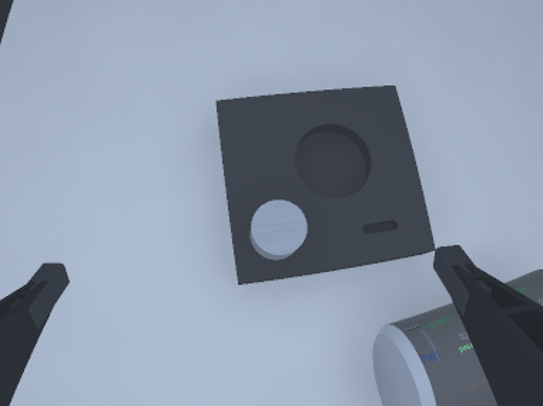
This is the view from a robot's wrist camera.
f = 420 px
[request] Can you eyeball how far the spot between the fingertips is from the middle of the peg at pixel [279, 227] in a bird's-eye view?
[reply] 32 mm
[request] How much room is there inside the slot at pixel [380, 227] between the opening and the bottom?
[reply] 7 mm
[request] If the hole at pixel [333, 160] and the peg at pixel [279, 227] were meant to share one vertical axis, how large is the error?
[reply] 54 mm
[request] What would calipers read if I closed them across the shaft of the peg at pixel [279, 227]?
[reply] 27 mm
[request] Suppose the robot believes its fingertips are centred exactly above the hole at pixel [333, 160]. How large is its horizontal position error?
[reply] 86 mm
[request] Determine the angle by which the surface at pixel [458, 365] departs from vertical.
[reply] 68 deg
